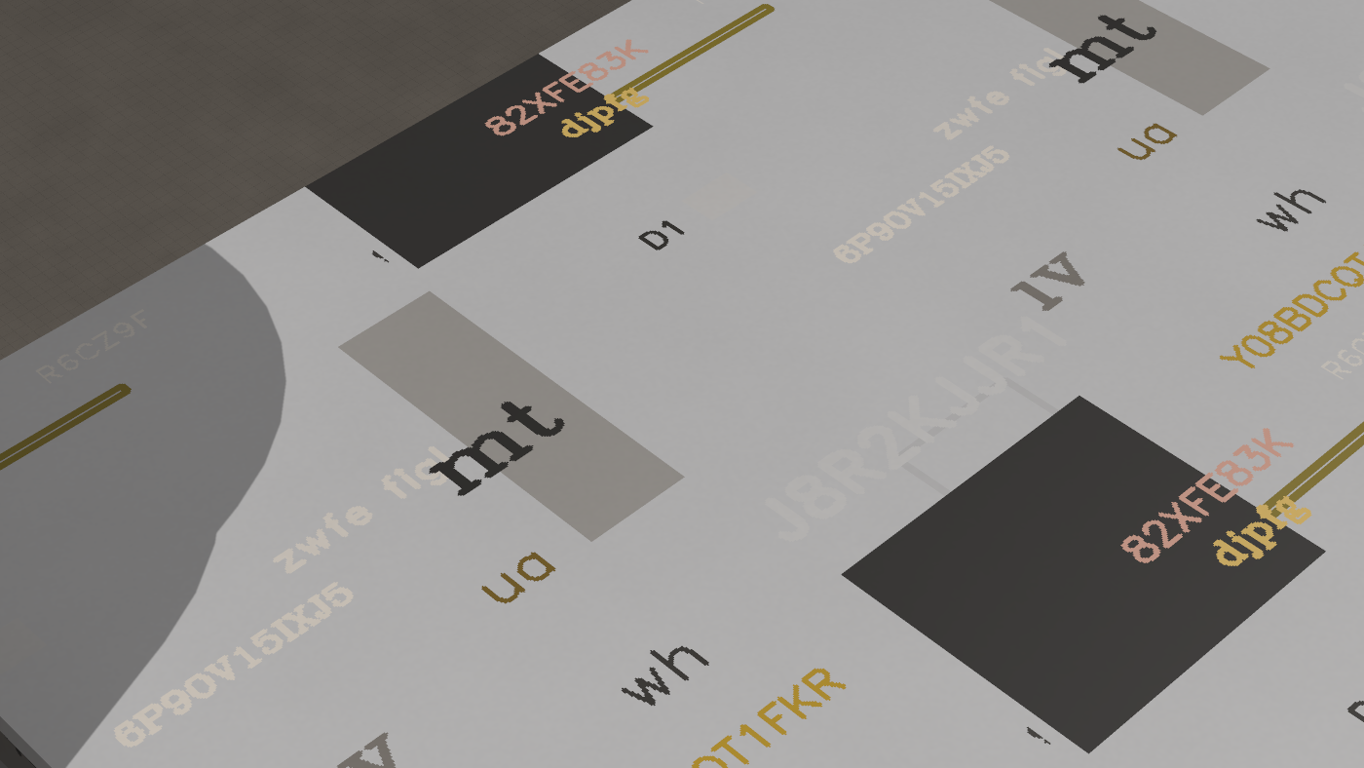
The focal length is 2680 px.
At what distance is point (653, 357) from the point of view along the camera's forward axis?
301 millimetres

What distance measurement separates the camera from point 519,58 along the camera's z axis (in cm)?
177.3

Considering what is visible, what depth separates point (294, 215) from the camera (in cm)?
32.0

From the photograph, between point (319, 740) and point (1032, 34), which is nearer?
point (319, 740)

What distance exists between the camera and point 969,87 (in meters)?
0.335

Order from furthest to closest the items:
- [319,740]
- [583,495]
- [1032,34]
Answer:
[1032,34] → [583,495] → [319,740]

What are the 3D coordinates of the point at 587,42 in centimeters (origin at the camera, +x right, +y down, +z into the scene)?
(-1.2, -4.4, 34.4)

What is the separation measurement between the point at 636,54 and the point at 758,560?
89 millimetres

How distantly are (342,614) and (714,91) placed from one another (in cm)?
9.5

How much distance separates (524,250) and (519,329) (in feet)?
0.045

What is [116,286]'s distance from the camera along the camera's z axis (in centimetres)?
161.8

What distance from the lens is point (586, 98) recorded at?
1.101ft

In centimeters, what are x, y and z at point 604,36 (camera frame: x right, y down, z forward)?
(-1.0, -4.5, 34.5)

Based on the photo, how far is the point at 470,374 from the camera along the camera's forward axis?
0.299 m

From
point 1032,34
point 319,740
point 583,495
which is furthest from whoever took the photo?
point 1032,34

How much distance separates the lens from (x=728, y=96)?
33.5cm

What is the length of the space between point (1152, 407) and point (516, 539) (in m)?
0.071

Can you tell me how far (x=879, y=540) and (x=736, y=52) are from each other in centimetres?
8.7

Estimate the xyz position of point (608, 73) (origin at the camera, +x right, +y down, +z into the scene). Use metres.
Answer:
(-0.009, -0.039, 0.339)

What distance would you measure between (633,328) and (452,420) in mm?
24

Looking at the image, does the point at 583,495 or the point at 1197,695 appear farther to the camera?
the point at 583,495

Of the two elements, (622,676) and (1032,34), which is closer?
(622,676)

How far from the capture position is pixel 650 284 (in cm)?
31.0
